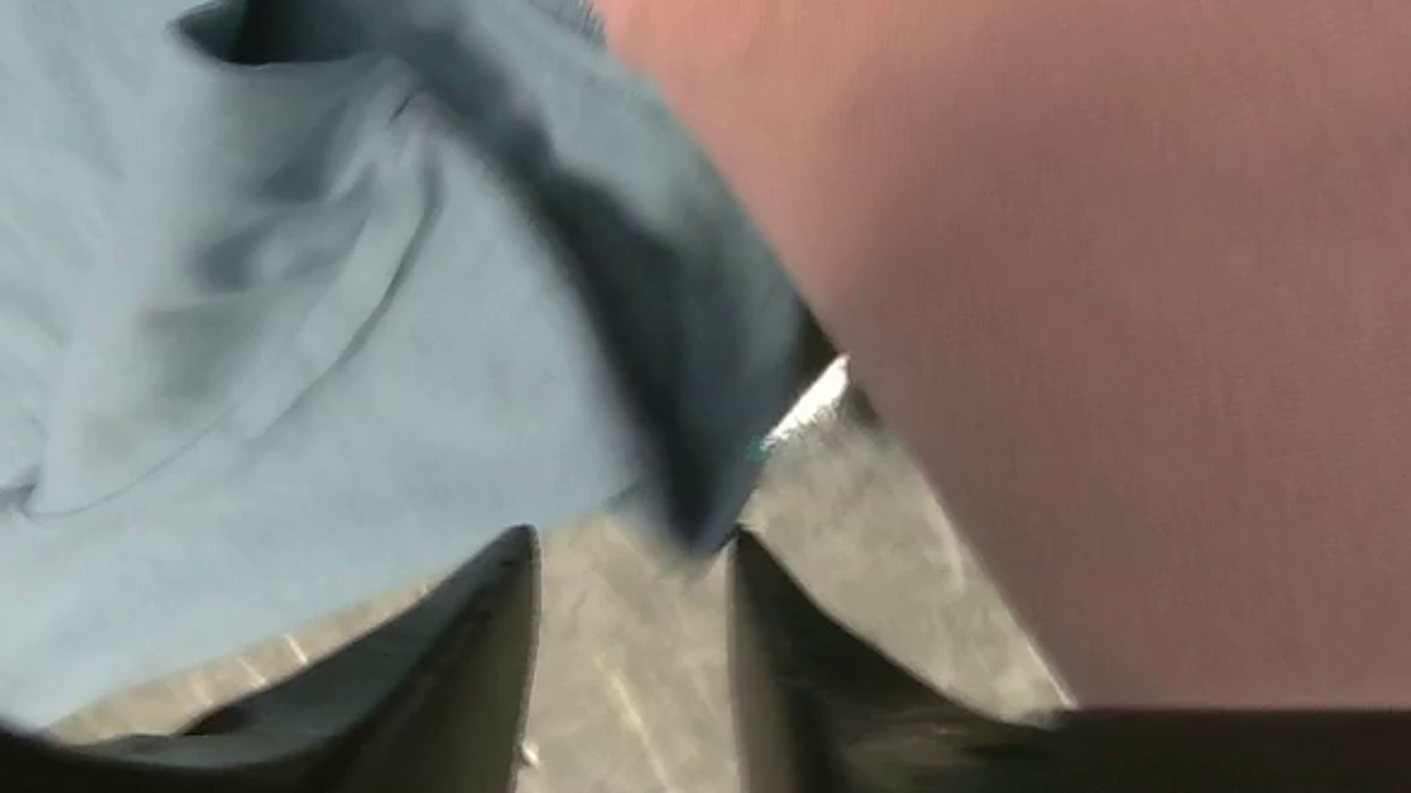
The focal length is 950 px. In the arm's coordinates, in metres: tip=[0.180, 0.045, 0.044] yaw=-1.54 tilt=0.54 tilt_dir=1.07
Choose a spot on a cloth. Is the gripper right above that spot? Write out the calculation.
Cloth: pixel (317, 281)
Going straight down, the gripper lands at: (704, 458)
Error right in the image ≈ -0.081 m
Error up in the image ≈ 0.020 m
Image right, in the arm's axes = (cos(yaw), sin(yaw)) = (cos(-1.54), sin(-1.54)) = (0.031, -1.000)
Image up, in the arm's axes = (-sin(yaw), cos(yaw)) = (1.000, 0.031)
Move = error right × image right + error up × image up = -0.081 × (0.031, -1.000) + 0.020 × (1.000, 0.031) = (0.017, 0.082) m
Target = tip + move = (0.180, 0.045) + (0.017, 0.082) = (0.197, 0.127) m
Distance to move = √(0.017² + 0.082²) = 0.084 m
Lined up (within 0.02 m)? 0.084 ≥ 0.02, so no
